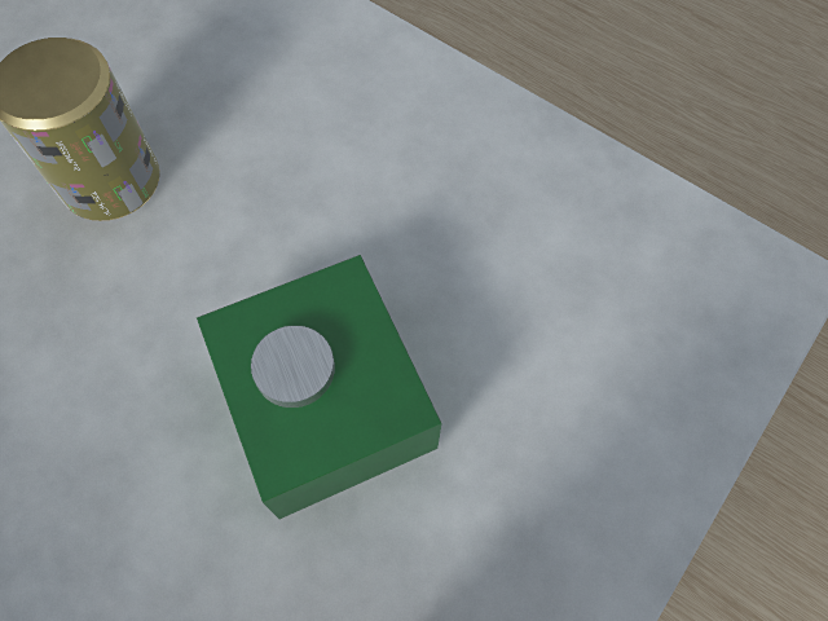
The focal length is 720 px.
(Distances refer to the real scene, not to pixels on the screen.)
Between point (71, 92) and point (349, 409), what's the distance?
approx. 10.1 inches
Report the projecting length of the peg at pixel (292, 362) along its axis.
approx. 0.4 inches
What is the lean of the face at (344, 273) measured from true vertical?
approx. 90 deg
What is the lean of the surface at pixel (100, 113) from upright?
approx. 0 deg
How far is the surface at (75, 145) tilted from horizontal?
approx. 90 deg
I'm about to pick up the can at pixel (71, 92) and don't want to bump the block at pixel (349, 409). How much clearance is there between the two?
approx. 5.2 inches
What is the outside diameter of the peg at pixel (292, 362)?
approx. 1.8 inches
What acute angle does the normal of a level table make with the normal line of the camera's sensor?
approx. 25 deg
